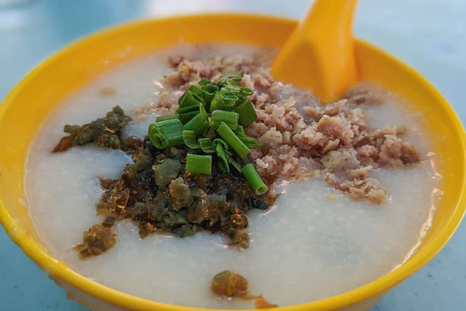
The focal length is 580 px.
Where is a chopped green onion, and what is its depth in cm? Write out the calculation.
Location: (232, 140)
Endpoints: (219, 125), (245, 155)
Apparent size = sqrt((245 - 219)^2 + (155 - 125)^2) = 40 px
Real size ≈ 1.3 cm
Distance = focal length * real size / apparent size = 580 * 1.3 / 40 = 18.9 cm
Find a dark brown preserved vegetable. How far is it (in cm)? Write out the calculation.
Location: (179, 196)
Endpoints: (101, 182), (266, 207)
Apparent size = sqrt((266 - 101)^2 + (207 - 182)^2) = 167 px
Real size ≈ 5.4 cm
Distance = focal length * real size / apparent size = 580 * 5.4 / 167 = 18.8 cm
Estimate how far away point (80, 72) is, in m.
0.247
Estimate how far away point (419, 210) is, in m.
0.192
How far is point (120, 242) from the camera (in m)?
0.180
